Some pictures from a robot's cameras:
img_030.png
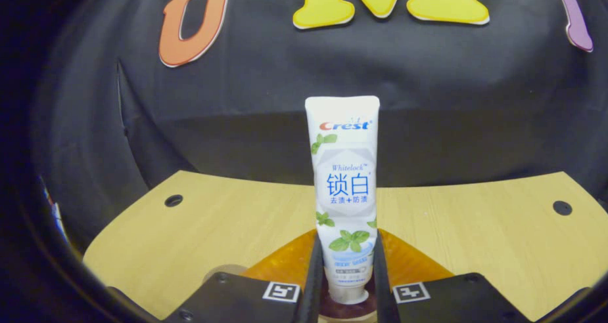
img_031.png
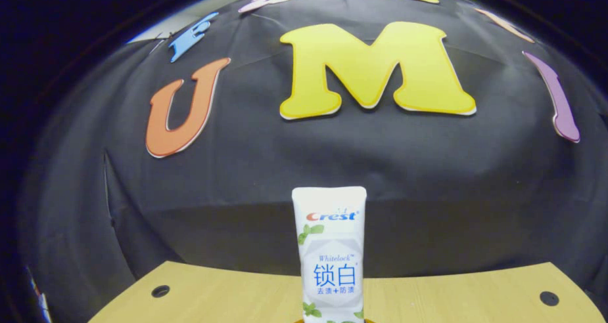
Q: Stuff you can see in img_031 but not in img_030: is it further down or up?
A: up
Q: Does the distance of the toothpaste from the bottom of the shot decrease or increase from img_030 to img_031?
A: decrease
